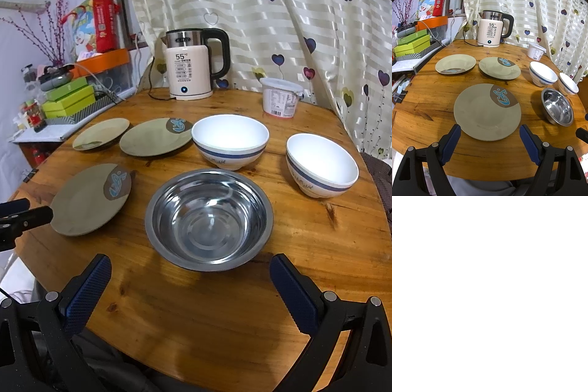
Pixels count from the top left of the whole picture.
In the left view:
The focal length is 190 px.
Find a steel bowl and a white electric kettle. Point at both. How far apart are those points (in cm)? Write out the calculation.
Steel bowl: at (209, 217), depth: about 22.2 cm
White electric kettle: at (190, 72), depth: about 47.0 cm
Gap in the image plane: about 39.8 cm
Depth gap = 47.0 - 22.2 = 24.8 cm
Total distance = sqrt(gap in the image plane^2 + depth gap^2) = sqrt(39.8^2 + 24.8^2) = 46.9 cm
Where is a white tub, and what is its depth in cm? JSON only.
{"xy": [281, 97], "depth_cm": 36.8}
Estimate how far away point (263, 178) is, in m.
0.27
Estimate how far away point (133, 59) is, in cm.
69.4
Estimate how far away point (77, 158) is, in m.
0.37
